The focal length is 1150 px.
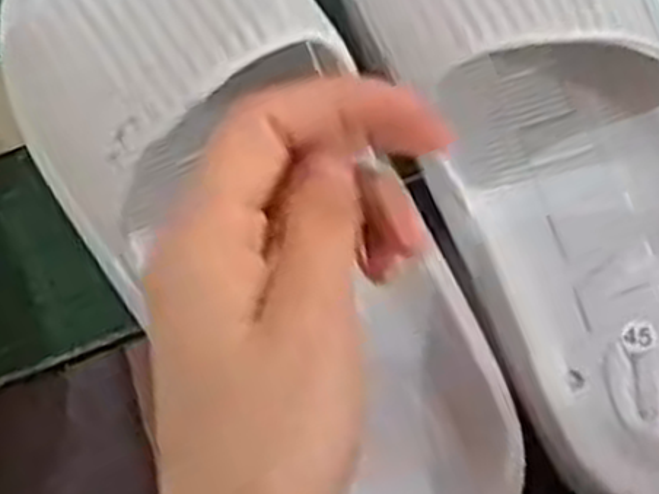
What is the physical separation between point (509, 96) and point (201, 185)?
17.2cm

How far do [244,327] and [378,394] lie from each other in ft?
0.44

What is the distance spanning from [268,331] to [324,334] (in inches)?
0.55

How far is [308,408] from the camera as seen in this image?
0.28 meters

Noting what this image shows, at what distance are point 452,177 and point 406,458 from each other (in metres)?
0.10

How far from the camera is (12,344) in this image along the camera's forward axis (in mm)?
432

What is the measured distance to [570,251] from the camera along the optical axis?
0.41 meters

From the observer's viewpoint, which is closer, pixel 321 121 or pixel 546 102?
pixel 321 121

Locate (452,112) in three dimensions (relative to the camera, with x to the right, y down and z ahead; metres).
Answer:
(0.045, -0.049, 0.413)

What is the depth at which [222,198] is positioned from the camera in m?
0.28

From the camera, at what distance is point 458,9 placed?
392 millimetres

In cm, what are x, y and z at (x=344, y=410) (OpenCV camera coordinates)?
(0.4, 3.9, 28.1)

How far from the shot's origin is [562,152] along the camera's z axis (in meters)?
0.42

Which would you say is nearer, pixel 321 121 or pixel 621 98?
pixel 321 121

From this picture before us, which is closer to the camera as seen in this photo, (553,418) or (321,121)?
(321,121)

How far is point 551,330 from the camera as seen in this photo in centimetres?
40.3

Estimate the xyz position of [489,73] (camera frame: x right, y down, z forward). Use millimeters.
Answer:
(60, -65, 421)

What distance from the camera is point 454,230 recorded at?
420 mm

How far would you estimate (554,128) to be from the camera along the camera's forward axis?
0.42 meters

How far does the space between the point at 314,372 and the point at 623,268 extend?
0.17 metres

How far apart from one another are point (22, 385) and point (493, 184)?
0.608ft
